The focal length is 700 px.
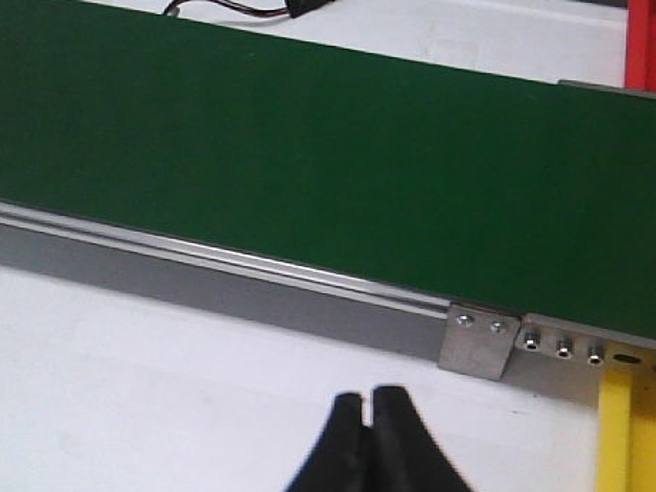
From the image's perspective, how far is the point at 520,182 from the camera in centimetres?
35.3

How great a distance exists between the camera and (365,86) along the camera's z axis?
0.393 metres

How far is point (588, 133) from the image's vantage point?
368 millimetres

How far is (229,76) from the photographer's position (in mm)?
402

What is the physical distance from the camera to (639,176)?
35.1 centimetres

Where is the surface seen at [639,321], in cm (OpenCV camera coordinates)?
(13.8, 3.3, 30.7)

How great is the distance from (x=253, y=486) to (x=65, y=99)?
0.230 meters

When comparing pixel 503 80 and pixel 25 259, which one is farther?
pixel 25 259

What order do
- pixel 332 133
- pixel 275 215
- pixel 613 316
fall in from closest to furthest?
1. pixel 613 316
2. pixel 275 215
3. pixel 332 133

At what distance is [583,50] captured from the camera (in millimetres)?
505

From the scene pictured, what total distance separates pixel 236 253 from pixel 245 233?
0.011 m

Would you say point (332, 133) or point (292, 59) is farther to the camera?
point (292, 59)

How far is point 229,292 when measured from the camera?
408mm

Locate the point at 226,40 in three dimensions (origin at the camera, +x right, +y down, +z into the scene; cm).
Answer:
(-5.9, -12.0, 41.7)

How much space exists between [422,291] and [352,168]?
0.260 ft

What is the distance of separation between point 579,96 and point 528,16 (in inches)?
6.79

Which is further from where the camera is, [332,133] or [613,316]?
[332,133]

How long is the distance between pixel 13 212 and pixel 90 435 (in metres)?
0.118

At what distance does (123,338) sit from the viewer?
1.293ft

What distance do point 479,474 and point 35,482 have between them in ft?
0.711

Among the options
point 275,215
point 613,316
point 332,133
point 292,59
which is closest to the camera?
point 613,316

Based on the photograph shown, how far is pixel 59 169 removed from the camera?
36.9cm

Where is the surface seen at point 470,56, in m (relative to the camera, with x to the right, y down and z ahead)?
(0.104, -0.137, 0.508)
